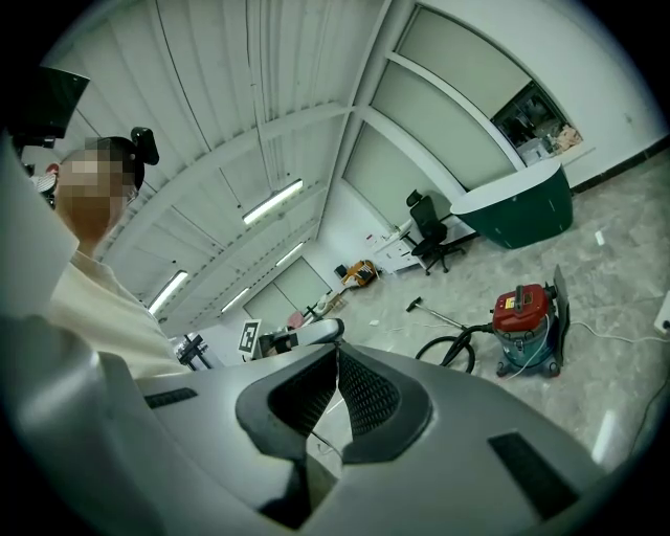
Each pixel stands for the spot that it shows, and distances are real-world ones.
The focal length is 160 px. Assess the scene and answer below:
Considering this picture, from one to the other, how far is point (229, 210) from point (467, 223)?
323.0 centimetres

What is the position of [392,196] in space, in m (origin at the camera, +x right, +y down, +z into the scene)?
(1.129, -1.434, 2.869)

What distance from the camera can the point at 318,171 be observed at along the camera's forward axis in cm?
309.4

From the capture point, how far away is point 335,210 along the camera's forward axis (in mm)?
4408

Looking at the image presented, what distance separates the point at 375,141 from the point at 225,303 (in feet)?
18.91

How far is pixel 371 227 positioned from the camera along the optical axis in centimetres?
375.4

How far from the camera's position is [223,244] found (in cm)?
269.8

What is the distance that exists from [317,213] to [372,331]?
397.2 centimetres

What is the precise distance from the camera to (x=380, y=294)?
3330mm

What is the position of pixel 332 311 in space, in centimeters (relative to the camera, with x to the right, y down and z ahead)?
(-8.2, 145.1, 528.8)

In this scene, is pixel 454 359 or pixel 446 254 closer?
pixel 454 359

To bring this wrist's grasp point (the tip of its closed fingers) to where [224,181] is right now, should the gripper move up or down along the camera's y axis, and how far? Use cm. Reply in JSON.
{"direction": "up", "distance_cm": 119.4}

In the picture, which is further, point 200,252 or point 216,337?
point 216,337

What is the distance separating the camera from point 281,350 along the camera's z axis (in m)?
0.22

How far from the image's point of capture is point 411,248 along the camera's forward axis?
100.43 inches

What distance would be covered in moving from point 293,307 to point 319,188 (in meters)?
4.38

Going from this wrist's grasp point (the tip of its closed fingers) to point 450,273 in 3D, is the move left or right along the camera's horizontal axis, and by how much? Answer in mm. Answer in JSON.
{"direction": "right", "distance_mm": 1535}

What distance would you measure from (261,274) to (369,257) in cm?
362.7

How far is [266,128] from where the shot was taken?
1.40 metres

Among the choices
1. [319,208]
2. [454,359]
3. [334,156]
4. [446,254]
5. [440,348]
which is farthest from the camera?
[319,208]

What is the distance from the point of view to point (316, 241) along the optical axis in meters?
6.36

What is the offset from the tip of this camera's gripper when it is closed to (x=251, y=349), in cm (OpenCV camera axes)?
(-12.8, 7.7, 11.8)

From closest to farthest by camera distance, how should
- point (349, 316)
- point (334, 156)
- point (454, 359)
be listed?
1. point (454, 359)
2. point (334, 156)
3. point (349, 316)

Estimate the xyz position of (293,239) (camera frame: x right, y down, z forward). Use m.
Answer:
(-1.348, -0.974, 5.057)

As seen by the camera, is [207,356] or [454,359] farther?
[207,356]

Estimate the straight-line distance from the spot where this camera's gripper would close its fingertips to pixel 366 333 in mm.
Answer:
2485

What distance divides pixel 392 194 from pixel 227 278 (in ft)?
15.12
